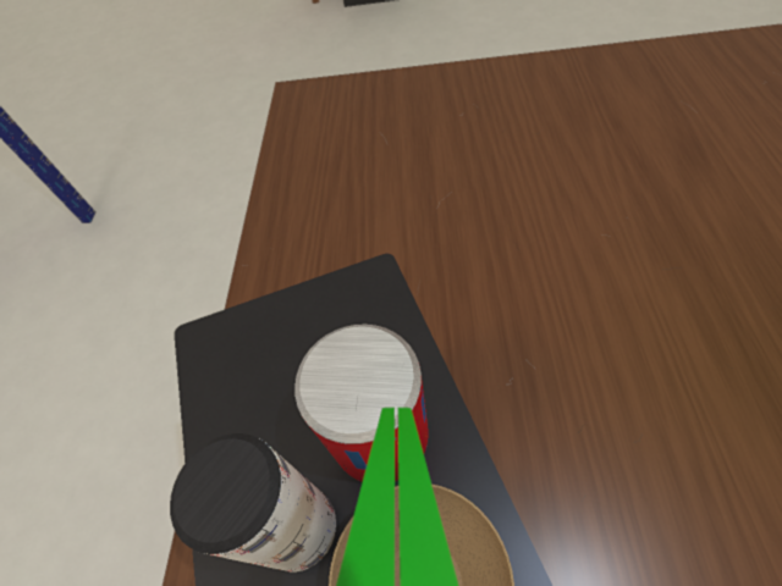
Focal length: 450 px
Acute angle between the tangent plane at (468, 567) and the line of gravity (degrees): 39°
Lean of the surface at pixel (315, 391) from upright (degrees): 90°
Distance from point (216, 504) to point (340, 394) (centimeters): 8 centimeters
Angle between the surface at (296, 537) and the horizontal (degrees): 90°
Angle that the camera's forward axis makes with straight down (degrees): 35°
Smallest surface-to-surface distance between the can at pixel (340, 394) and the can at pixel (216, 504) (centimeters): 2 centimeters
